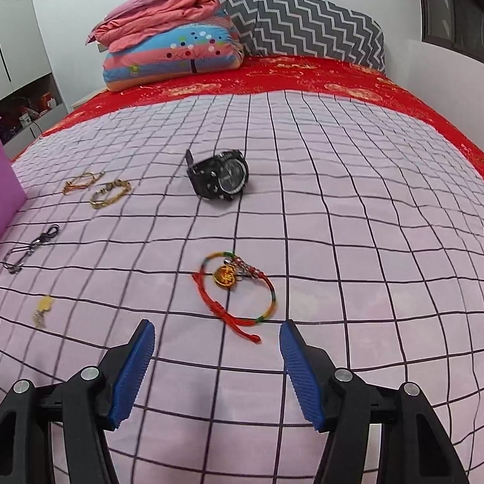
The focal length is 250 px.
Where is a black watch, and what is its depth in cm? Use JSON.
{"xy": [219, 174], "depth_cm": 24.3}
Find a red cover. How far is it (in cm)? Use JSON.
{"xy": [316, 76], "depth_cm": 73.8}
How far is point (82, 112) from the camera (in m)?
0.813
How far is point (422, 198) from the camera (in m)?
0.236
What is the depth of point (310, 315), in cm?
17.9
